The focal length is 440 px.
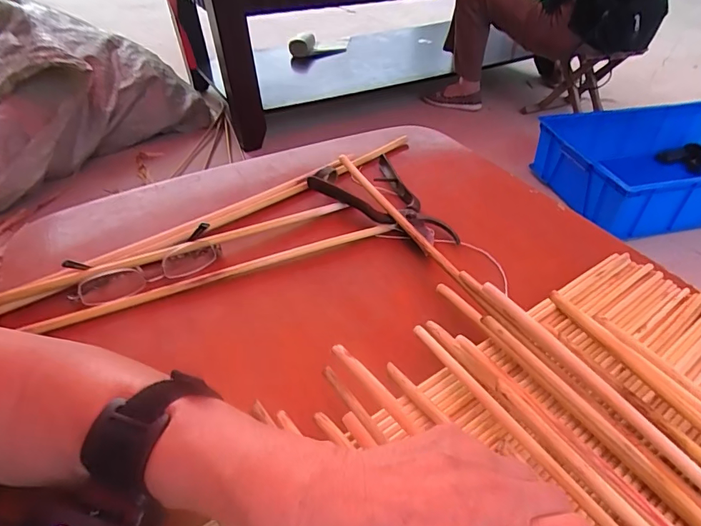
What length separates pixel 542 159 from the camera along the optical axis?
1.261 meters

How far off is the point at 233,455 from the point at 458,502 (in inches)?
4.26

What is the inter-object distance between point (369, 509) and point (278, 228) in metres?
0.351

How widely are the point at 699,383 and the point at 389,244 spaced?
309 mm

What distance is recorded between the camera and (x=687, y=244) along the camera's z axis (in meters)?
1.069

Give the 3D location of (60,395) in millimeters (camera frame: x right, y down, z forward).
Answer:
(-153, 71, 253)

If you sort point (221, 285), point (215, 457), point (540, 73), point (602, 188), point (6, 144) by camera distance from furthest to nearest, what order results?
point (540, 73), point (6, 144), point (602, 188), point (221, 285), point (215, 457)

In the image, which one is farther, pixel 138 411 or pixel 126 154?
pixel 126 154

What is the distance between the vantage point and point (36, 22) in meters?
1.181

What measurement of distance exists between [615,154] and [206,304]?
160.8 cm

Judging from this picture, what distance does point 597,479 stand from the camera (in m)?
0.244

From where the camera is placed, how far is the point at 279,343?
39.9 cm

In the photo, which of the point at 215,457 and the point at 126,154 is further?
the point at 126,154

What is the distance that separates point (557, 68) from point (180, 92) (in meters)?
1.641

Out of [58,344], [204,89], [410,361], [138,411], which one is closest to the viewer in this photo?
[138,411]

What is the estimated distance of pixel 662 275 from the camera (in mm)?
417

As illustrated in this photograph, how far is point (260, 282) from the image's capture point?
17.48 inches

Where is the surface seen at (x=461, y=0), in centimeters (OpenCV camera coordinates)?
(41.4, -97.7, 160.2)

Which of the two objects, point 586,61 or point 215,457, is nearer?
point 215,457

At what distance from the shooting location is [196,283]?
0.435m

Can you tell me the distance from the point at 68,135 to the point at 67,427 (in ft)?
3.976

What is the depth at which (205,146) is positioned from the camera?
61.16 inches

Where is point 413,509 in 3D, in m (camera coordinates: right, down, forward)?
(0.028, 0.110, 0.194)
